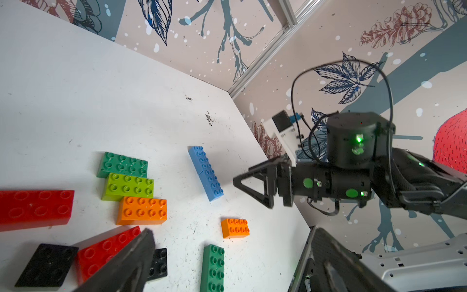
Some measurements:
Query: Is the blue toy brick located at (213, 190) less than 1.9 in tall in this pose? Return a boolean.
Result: True
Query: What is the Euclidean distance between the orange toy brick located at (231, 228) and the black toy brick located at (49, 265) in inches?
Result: 10.1 in.
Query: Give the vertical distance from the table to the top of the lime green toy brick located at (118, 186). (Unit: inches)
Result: 0.9 in.
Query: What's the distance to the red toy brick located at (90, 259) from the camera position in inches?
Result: 6.9 in.
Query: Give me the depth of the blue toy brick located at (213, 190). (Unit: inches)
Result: 14.4 in.
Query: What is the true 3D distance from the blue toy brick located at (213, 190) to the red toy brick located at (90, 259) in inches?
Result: 8.7 in.
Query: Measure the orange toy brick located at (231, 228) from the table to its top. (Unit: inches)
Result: 0.8 in.
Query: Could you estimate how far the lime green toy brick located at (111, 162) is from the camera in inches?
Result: 9.5 in.
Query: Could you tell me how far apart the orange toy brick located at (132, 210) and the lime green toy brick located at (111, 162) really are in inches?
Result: 2.9 in.
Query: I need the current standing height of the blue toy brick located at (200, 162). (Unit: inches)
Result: 0.9 in.
